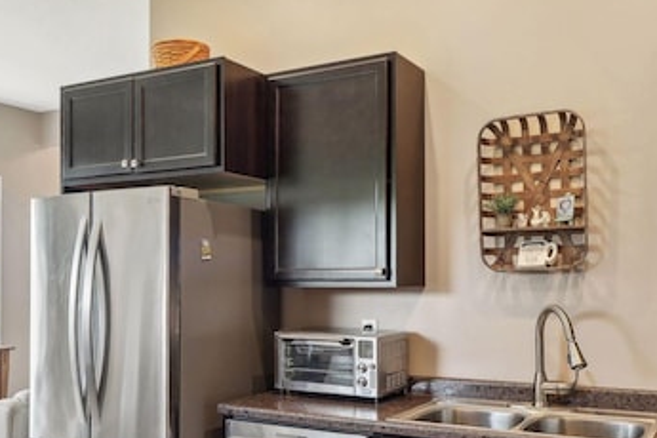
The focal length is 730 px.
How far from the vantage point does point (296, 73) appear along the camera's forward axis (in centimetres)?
301

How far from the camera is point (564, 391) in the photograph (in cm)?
259

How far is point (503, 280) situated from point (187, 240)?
3.96ft

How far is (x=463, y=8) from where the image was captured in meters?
2.96

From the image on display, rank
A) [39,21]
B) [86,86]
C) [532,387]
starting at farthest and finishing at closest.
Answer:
[39,21]
[86,86]
[532,387]

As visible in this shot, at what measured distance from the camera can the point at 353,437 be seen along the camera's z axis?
7.97 feet

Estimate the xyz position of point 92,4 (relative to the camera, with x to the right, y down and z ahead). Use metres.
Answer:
(-1.41, -1.27, 4.40)

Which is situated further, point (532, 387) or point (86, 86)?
point (86, 86)

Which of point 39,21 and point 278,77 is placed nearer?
point 278,77

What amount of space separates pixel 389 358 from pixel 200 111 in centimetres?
122

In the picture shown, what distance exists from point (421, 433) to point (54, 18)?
11.8ft

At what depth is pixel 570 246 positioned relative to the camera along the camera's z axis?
8.81 ft

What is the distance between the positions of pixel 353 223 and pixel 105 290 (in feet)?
3.28

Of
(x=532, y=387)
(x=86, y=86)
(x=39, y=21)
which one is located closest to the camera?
(x=532, y=387)

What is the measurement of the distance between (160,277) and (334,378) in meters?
0.77

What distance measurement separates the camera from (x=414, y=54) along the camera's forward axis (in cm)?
305

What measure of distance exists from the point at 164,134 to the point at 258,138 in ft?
1.26

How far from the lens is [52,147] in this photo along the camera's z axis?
23.4 ft

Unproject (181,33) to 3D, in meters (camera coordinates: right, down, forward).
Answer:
(-0.73, -0.92, 3.69)

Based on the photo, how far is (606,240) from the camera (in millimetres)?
2643

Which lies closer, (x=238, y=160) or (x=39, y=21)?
(x=238, y=160)

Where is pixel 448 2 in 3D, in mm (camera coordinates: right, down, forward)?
(476, -859, 2995)

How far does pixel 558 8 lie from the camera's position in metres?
2.77
